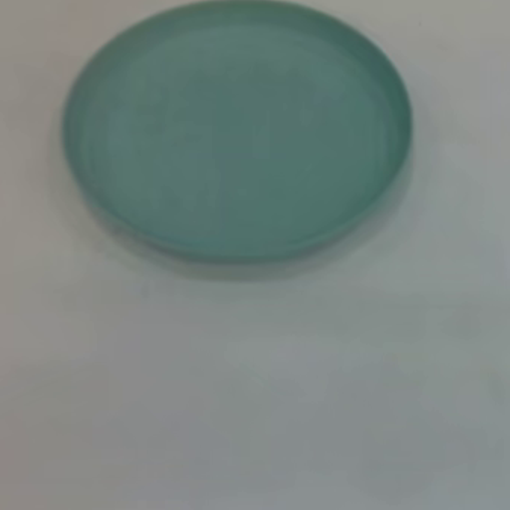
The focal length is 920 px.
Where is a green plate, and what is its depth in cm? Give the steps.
Pixel: (236, 130)
Endpoints: (64, 129), (410, 129)
Size in pixels = 410 − 64 = 346 px
Real size ≈ 20.6 cm
Depth = focal length × real size / size in pixels = 920 × 20.6 / 346 = 54.8 cm
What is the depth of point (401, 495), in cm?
45.5
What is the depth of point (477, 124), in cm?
58.4
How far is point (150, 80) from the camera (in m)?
0.578
